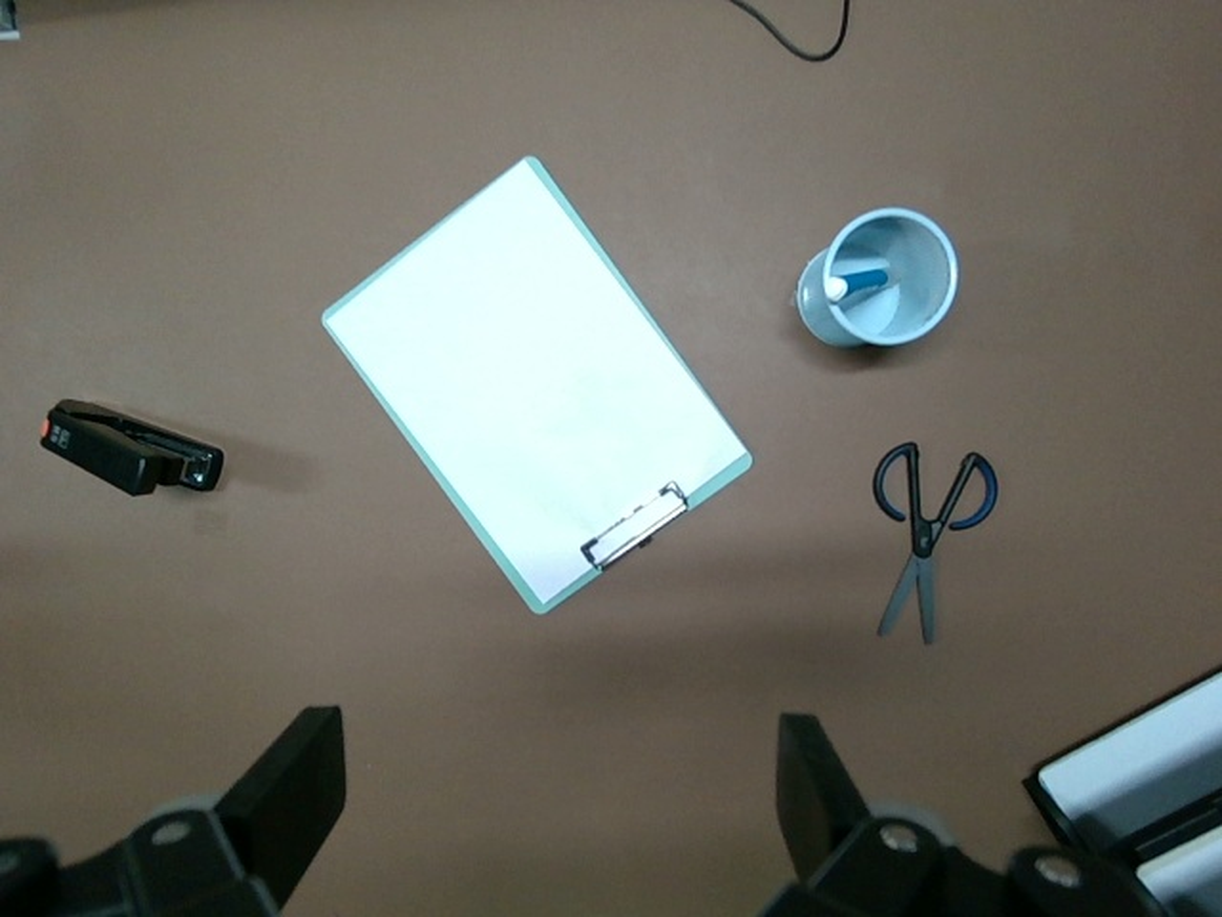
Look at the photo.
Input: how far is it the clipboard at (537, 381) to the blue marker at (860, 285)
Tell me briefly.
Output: I get 10.1 inches.
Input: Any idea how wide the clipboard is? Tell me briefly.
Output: Just about 12.1 inches.
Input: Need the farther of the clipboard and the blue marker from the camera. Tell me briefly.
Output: The clipboard is further.
